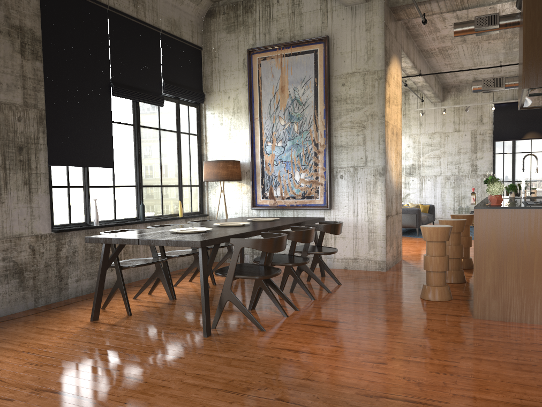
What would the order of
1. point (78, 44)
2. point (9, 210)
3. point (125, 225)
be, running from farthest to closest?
point (125, 225) > point (78, 44) > point (9, 210)

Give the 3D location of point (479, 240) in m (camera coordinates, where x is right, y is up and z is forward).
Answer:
(2.31, -0.41, 5.26)

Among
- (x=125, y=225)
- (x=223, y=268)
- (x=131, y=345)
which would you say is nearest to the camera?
(x=131, y=345)

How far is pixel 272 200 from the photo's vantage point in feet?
30.2

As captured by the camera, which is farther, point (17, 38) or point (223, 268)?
point (17, 38)

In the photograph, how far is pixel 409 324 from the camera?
5150 millimetres

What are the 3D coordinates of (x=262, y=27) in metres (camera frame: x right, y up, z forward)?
(-0.17, 3.39, 9.24)

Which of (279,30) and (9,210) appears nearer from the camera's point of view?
(9,210)

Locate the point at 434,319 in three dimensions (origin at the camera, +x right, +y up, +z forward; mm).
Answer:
(1845, -1304, 5313)

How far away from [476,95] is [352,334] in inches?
616

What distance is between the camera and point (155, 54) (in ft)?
28.0

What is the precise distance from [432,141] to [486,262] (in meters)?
14.2

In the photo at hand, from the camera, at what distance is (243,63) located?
9449mm

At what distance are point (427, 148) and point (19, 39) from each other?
1563cm

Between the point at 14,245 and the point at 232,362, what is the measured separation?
3.58 meters

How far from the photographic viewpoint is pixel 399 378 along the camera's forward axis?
369cm

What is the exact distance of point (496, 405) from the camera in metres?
3.21

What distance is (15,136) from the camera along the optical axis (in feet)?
19.8

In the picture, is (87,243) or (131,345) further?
(87,243)

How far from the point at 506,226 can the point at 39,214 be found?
5773mm

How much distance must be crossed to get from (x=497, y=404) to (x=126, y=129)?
6.72m

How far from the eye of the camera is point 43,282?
6376 mm

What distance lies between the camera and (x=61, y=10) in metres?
6.73
